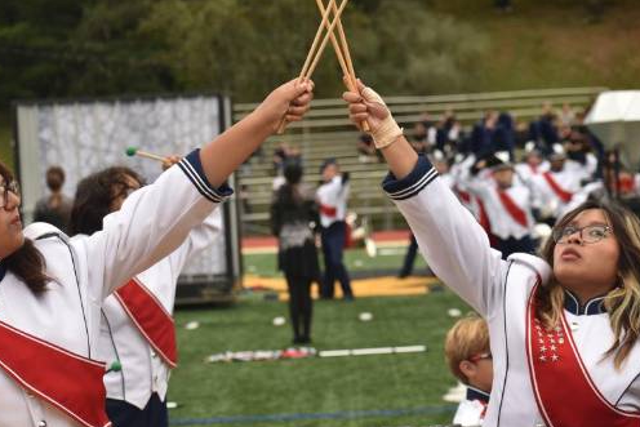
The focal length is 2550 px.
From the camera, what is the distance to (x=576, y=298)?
649 cm

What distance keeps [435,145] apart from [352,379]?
30.5m

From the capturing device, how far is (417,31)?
3085 inches

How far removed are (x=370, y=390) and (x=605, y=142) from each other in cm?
441

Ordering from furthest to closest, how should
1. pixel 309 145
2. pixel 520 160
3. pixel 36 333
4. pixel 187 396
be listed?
pixel 309 145 → pixel 520 160 → pixel 187 396 → pixel 36 333

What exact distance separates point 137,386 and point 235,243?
20.2 meters

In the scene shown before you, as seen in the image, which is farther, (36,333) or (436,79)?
(436,79)

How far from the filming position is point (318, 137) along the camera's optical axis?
2849 inches

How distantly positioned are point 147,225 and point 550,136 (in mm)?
40139

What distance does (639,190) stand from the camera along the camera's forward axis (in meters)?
29.7

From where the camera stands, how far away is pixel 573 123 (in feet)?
178

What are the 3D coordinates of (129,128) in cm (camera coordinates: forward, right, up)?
(2833, -212, 95)

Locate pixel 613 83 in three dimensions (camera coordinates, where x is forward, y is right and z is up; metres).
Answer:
(70.68, 8.15, 3.62)

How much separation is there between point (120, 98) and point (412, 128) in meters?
42.0

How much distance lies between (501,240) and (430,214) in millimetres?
21326

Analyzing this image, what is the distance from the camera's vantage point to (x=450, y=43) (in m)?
77.7

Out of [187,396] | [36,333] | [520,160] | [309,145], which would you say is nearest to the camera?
[36,333]

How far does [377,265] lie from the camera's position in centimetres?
3989

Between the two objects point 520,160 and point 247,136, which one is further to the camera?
point 520,160

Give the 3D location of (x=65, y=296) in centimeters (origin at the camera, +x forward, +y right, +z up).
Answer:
(587, -59, -19)

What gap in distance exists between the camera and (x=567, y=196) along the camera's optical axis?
33.3 metres

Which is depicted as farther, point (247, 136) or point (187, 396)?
point (187, 396)

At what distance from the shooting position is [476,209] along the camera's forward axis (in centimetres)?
2959
